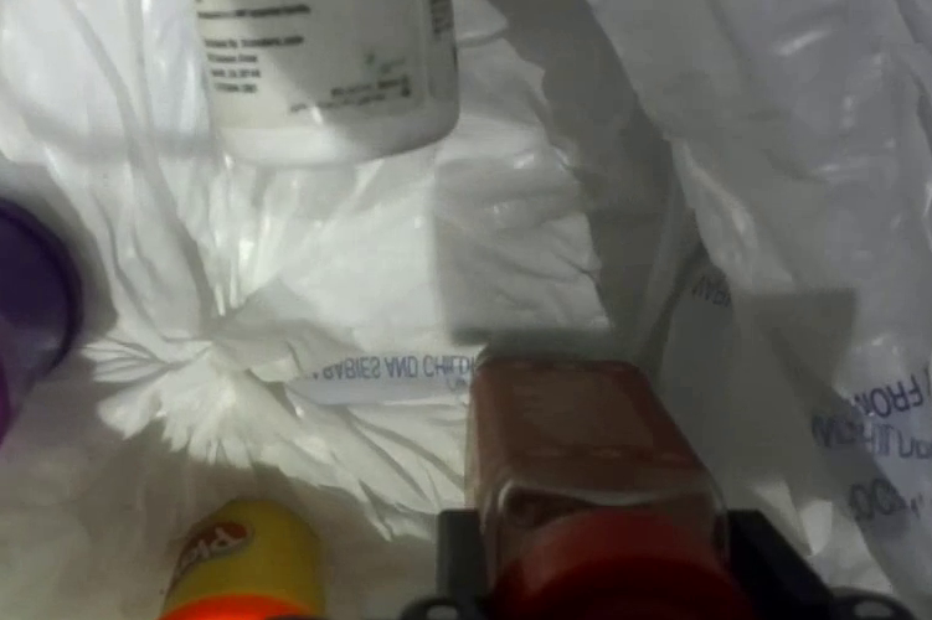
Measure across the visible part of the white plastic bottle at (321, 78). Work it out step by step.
Real size ≈ 4.3 cm
Edge pixels: (206, 78), (458, 78)
Size in pixels = 458 − 206 = 252 px
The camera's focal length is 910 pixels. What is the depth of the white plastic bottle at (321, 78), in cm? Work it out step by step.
Distance from the camera = focal length × real size ÷ size in pixels = 910 × 4.3 ÷ 252 = 15.5 cm
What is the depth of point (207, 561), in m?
0.22
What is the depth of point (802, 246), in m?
0.16
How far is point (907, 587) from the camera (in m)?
0.16
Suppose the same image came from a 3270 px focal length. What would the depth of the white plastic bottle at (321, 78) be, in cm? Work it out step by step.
Distance from the camera = focal length × real size ÷ size in pixels = 3270 × 4.3 ÷ 252 = 55.8 cm
